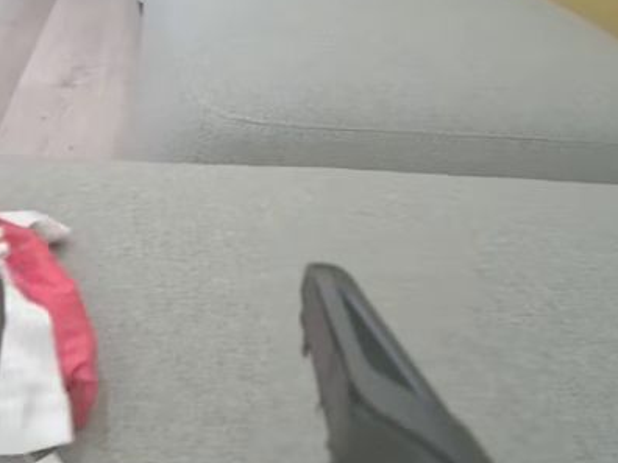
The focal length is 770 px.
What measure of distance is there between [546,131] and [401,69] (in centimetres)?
13.7

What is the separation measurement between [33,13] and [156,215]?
1.792 meters

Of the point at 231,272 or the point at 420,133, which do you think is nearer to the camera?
the point at 231,272

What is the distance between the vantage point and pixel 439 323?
13.81 inches

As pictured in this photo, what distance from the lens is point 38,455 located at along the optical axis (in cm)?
24.5

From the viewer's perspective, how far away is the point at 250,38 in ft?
2.554

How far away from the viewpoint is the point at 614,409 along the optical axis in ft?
1.049

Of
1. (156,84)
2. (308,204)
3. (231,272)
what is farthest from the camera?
(156,84)

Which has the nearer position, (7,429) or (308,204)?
(7,429)

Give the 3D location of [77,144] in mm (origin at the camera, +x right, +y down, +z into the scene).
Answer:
(-414, -159, 1326)

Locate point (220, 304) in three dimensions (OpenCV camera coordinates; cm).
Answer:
(-3.9, 3.3, 34.0)

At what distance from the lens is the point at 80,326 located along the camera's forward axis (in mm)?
272

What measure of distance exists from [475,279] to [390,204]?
0.286 feet

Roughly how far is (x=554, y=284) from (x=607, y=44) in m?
0.632

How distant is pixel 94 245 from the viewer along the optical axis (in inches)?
14.55

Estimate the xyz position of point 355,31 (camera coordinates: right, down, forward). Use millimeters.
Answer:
(44, -204, 802)

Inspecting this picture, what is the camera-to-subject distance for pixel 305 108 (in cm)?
67.4

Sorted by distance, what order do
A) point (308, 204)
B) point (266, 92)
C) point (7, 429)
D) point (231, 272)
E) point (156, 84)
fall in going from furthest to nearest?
point (156, 84) > point (266, 92) > point (308, 204) > point (231, 272) > point (7, 429)

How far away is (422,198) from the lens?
47.5 centimetres

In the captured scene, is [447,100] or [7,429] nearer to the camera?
[7,429]

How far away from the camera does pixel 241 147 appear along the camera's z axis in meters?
0.655

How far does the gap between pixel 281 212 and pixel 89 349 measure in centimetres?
18.7

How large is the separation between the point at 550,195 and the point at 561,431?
0.228 m
